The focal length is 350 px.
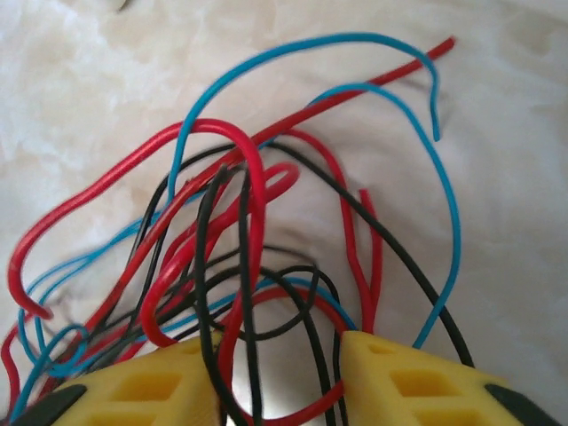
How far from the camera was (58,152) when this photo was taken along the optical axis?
0.499 feet

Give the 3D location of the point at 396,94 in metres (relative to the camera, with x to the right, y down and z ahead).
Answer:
(0.037, -0.040, 0.115)

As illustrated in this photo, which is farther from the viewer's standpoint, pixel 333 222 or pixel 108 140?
pixel 108 140

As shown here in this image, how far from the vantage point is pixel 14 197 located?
0.510 ft

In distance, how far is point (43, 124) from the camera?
157 mm

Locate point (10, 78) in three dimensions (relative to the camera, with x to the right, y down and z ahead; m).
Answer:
(-0.133, -0.067, 0.167)

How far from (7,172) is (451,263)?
0.19m

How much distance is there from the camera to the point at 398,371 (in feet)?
0.23

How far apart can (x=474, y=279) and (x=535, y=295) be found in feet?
0.05

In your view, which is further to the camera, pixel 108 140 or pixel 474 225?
pixel 108 140

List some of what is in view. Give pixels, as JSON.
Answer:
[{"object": "cables", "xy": [255, 195]}]

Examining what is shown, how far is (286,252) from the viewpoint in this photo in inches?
4.63

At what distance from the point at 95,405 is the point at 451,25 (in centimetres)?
14.0

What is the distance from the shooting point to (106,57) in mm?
152

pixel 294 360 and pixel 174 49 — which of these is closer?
pixel 294 360

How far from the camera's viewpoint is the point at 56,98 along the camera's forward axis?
0.16 meters

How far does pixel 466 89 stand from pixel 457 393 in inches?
3.53

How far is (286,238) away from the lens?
118mm
